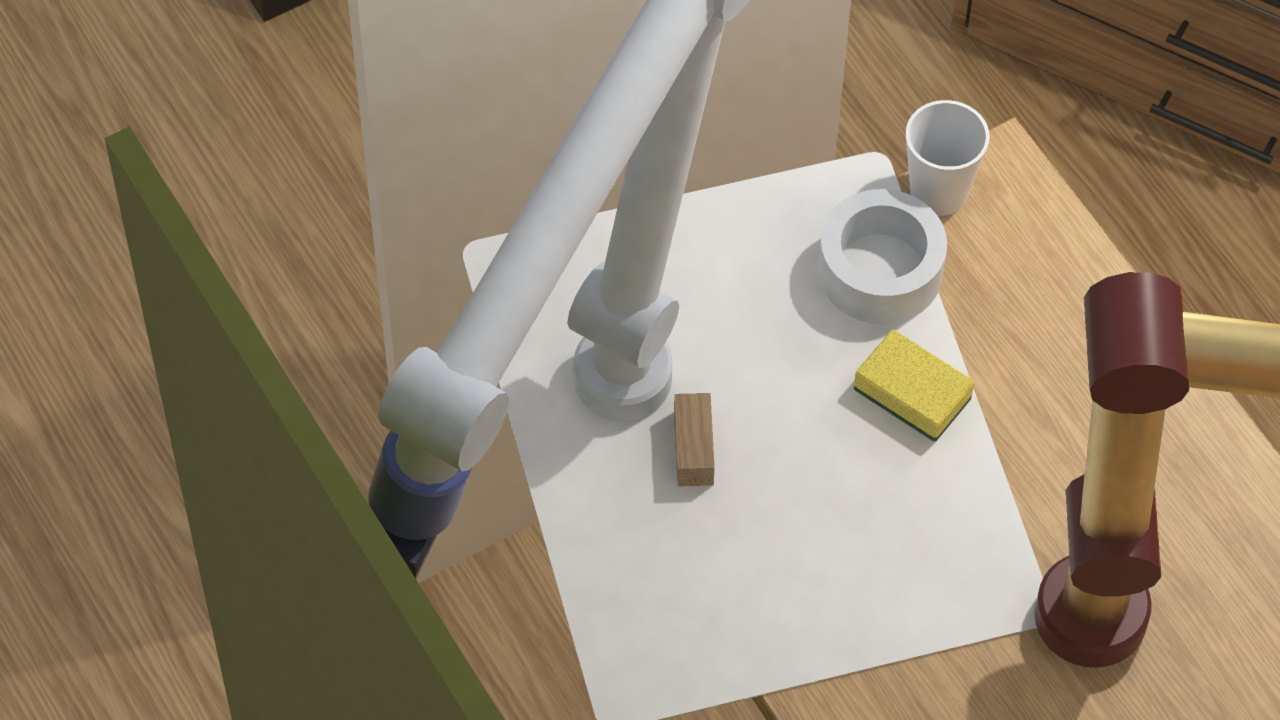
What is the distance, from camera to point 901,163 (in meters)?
4.27

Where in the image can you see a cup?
[945, 153]

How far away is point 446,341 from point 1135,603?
2.272 feet

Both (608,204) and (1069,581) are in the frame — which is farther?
(608,204)

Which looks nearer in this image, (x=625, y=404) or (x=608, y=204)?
(x=625, y=404)

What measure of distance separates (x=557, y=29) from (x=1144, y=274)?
836 millimetres

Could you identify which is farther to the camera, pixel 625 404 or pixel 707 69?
pixel 625 404

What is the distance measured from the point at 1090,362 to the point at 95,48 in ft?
6.83

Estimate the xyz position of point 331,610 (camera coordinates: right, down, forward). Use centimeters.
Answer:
(-22.3, 18.1, 255.3)

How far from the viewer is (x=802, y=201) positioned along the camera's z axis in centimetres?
316.8

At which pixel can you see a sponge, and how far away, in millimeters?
(913, 385), 3038 millimeters

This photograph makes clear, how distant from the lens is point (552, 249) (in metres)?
2.59

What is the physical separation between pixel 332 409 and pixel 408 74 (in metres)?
1.00

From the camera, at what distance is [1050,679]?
2.93 m

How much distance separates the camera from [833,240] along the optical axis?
3.09 m

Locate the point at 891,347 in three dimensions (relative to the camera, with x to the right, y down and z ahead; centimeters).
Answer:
(21.8, -1.1, 305.7)

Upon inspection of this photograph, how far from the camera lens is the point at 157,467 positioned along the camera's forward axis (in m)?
4.05

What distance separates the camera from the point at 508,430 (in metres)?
3.80

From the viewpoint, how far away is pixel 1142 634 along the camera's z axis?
2925 millimetres
